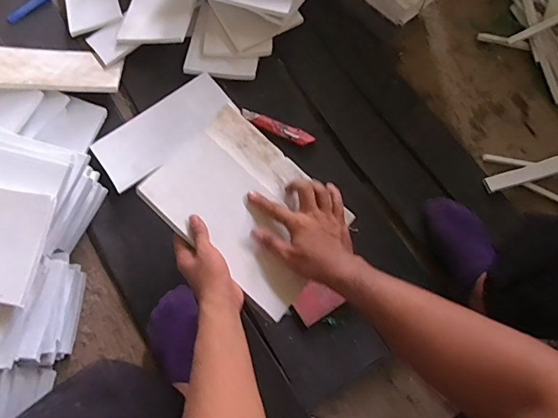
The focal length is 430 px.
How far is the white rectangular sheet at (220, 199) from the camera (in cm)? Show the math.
Edges: (155, 170), (295, 303)
Physical span parallel to the image plane ≈ 28.6 cm
Apparent span = √((295 - 155)² + (303 - 170)²) = 193 px
Distance = focal length · physical span / apparent span = 430 · 28.6 / 193 = 63.7 cm
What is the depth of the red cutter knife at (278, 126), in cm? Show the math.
Edges: (241, 113), (314, 143)
Physical span parallel to the image plane ≈ 16.2 cm
Apparent span = √((314 - 241)² + (143 - 113)²) = 79 px
Distance = focal length · physical span / apparent span = 430 · 16.2 / 79 = 88.2 cm
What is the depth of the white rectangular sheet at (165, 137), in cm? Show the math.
Edges: (104, 170), (223, 91)
Physical span parallel to the image plane ≈ 29.1 cm
Apparent span = √((223 - 104)² + (170 - 91)²) = 143 px
Distance = focal length · physical span / apparent span = 430 · 29.1 / 143 = 87.5 cm
